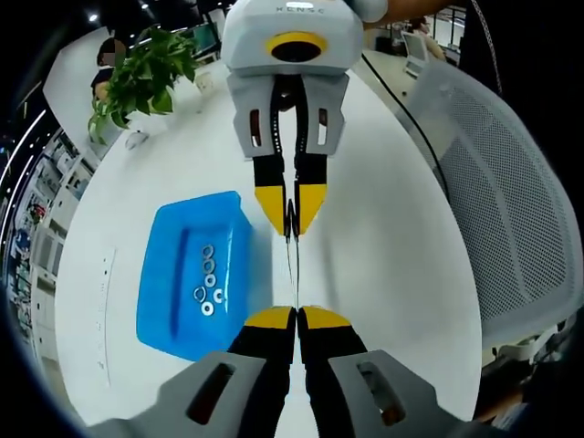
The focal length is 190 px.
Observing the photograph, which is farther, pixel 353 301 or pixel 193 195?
pixel 193 195

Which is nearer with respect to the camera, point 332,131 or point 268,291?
point 332,131

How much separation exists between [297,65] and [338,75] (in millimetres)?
35

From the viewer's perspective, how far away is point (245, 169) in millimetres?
284

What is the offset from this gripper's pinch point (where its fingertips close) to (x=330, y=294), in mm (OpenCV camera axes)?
(31, 16, 63)

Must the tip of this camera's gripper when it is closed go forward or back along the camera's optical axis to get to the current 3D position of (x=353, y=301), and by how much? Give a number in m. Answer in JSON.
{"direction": "forward", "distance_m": 0.056}

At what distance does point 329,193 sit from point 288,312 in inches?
6.65

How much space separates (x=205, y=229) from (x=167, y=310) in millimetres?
120

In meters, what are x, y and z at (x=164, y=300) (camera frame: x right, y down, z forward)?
(-0.158, 0.098, 0.177)

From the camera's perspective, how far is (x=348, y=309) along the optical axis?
0.551 feet

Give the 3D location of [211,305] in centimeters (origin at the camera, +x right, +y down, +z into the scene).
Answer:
(-9.3, 9.4, 18.2)

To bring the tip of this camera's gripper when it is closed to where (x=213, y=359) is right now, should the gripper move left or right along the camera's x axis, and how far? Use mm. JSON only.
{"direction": "left", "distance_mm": 32}

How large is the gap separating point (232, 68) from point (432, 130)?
34.6 cm

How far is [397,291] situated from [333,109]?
0.176 meters

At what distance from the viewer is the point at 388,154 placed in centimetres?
26.0

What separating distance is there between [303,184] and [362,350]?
113 millimetres

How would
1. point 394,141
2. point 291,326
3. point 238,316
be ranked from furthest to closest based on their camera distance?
point 394,141
point 238,316
point 291,326

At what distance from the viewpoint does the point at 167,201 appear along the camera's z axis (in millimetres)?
282

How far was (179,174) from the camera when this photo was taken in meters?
0.311

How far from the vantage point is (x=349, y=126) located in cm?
30.6

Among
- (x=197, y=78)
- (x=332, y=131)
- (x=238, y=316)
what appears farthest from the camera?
(x=197, y=78)

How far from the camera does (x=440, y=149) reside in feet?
0.841

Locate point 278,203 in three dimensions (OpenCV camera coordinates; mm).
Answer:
(-13, -12, 143)

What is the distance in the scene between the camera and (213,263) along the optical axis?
20.7 cm

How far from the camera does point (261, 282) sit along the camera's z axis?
0.195 metres

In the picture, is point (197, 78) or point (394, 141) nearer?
point (394, 141)

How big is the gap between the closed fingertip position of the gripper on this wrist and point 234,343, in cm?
6.0
